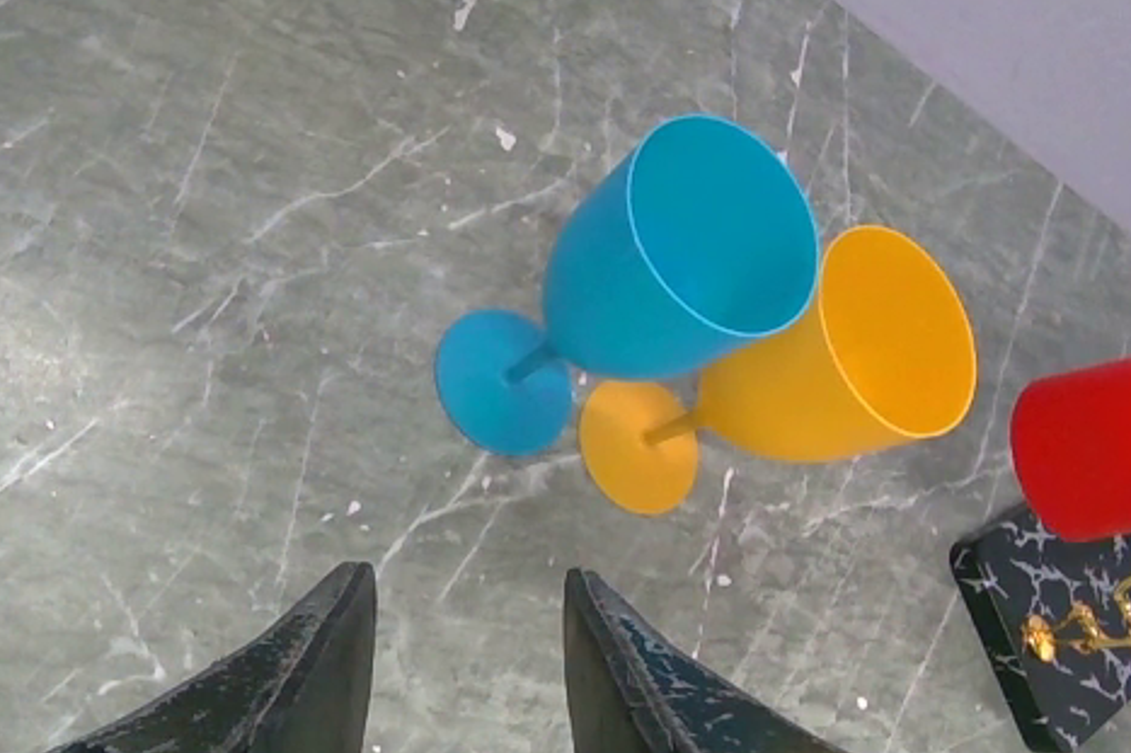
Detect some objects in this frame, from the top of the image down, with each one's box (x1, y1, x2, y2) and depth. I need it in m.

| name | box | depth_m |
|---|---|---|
| blue plastic goblet | [436, 114, 819, 455] | 0.373 |
| yellow plastic goblet | [579, 225, 978, 516] | 0.395 |

